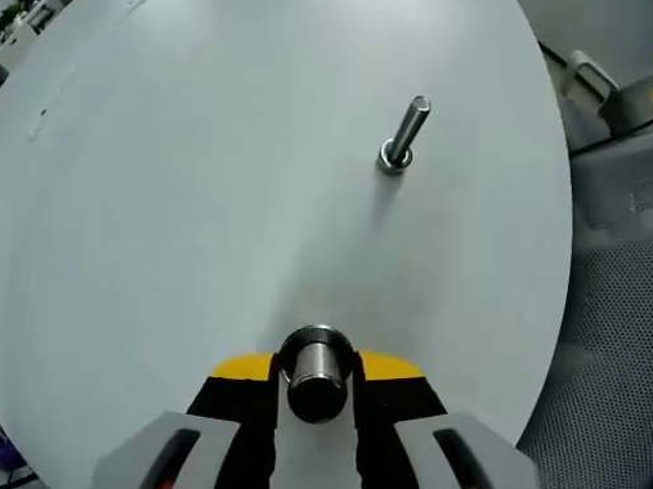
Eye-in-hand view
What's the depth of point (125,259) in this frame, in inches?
5.8 inches.
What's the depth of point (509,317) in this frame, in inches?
5.9 inches.
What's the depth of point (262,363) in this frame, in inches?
3.6 inches.
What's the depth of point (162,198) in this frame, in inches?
6.1 inches.
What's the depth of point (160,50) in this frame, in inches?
7.1 inches.
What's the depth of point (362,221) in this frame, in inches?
6.1 inches.
